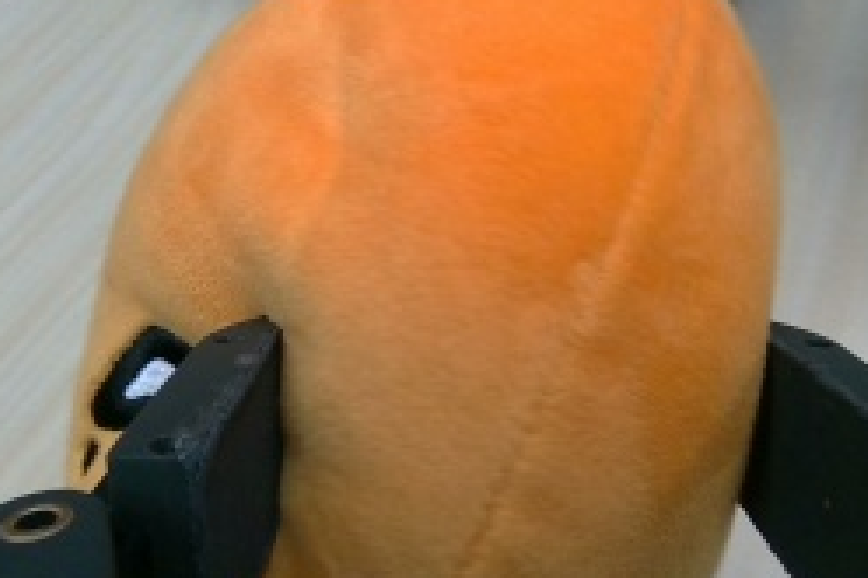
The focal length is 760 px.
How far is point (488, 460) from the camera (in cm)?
7.6
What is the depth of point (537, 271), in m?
0.077
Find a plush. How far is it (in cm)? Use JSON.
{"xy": [456, 180], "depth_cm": 7.9}
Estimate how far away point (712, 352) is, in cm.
8.2
